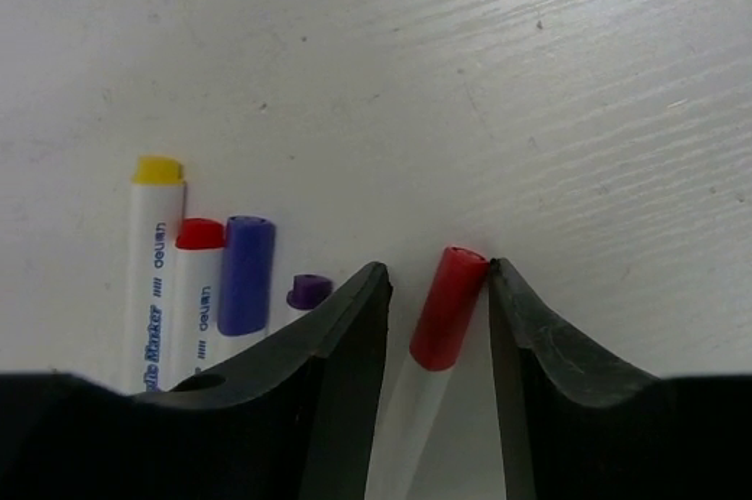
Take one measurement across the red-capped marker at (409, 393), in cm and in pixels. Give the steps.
Actual span: about 1.3 cm
Opposite edges: (393, 388), (440, 404)
Apparent span = sqrt((440 - 393)^2 + (404 - 388)^2) = 50 px
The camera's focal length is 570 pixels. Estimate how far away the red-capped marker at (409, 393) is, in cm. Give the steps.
Distance = focal length * actual span / apparent span = 570 * 1.3 / 50 = 14.8 cm
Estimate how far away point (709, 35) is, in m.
0.139
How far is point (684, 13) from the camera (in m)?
0.139
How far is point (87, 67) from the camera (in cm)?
15.4
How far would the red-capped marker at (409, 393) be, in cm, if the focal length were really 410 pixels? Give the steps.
Distance = focal length * actual span / apparent span = 410 * 1.3 / 50 = 10.7 cm
